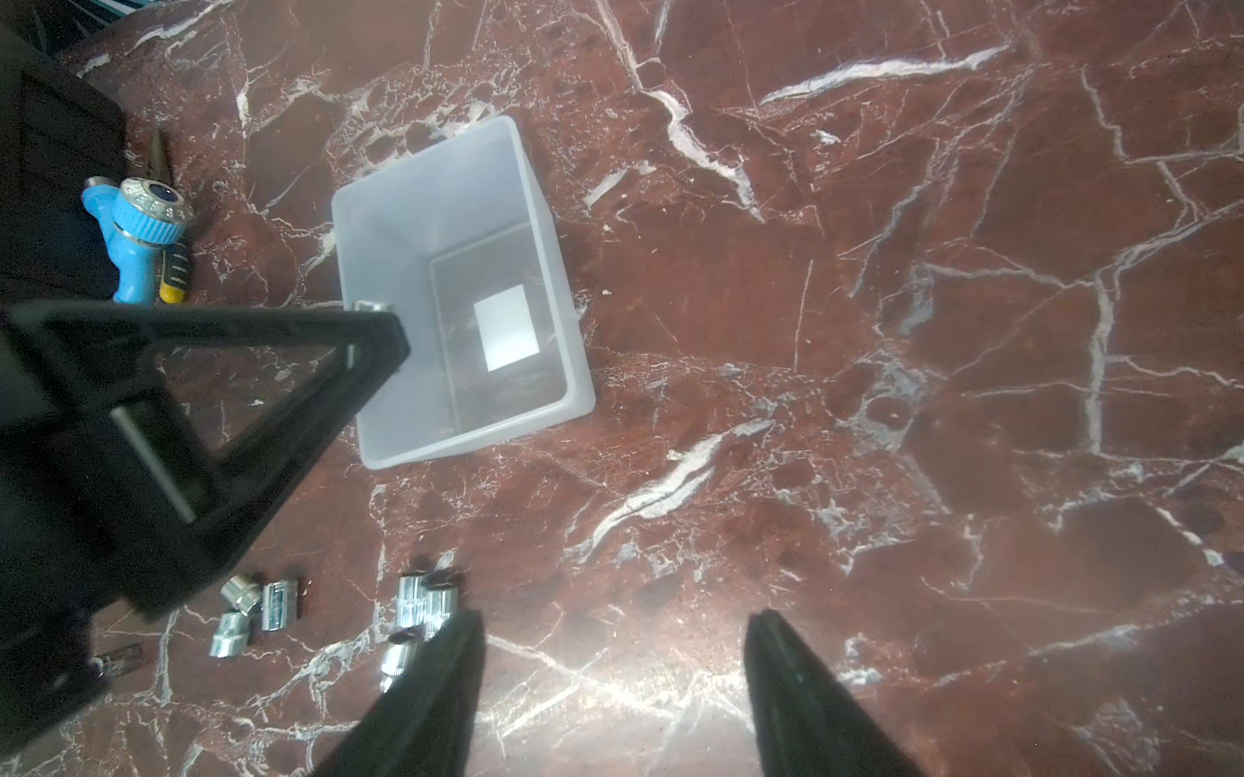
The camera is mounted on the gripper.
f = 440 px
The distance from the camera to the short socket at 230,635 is 10.8 inches.
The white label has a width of 1.4 inches.
